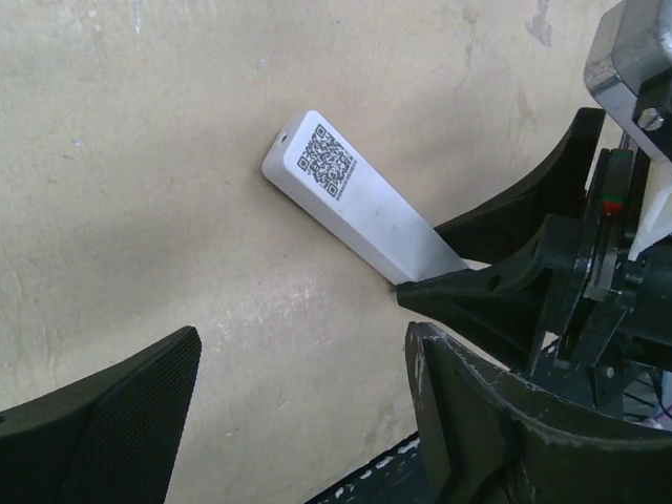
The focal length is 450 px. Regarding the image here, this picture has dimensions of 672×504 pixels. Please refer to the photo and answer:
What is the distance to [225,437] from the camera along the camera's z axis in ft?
0.743

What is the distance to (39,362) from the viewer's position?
18.0cm

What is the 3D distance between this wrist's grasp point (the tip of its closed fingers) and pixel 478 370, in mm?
63

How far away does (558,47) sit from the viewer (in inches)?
13.71

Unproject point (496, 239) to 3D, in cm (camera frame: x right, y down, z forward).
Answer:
(8.8, -0.7, 24.8)

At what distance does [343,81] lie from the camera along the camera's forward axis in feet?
0.807

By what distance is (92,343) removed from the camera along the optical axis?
7.47 inches

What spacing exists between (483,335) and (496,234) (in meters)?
0.055

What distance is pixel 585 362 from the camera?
8.06 inches

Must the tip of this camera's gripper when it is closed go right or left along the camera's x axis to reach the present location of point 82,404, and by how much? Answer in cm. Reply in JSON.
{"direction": "left", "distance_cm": 3.6}

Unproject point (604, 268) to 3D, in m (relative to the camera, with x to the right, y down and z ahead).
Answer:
(0.089, 0.005, 0.150)

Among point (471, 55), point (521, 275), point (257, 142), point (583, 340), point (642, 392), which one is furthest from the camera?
point (642, 392)

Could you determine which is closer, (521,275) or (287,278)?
(521,275)

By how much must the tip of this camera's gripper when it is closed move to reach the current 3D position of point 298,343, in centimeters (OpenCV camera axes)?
(-1.1, 2.4, 9.7)

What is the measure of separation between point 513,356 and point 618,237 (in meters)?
0.097

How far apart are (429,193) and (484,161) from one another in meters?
0.057

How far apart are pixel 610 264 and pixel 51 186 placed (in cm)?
20.8

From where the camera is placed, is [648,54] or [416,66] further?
[416,66]

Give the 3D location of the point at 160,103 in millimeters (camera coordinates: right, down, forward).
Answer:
(-77, -65, 196)

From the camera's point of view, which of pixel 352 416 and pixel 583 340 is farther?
pixel 352 416

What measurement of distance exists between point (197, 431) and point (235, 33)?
19.2 centimetres

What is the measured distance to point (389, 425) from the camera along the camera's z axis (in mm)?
287

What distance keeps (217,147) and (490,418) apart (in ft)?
0.576

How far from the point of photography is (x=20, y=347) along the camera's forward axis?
17.6cm

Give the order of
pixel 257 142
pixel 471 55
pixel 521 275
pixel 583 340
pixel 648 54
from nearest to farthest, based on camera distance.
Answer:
pixel 648 54 → pixel 521 275 → pixel 583 340 → pixel 257 142 → pixel 471 55

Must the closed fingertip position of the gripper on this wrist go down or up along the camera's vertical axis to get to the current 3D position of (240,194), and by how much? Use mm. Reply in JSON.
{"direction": "up", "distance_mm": 53}

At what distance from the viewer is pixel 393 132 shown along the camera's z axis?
26.8 centimetres
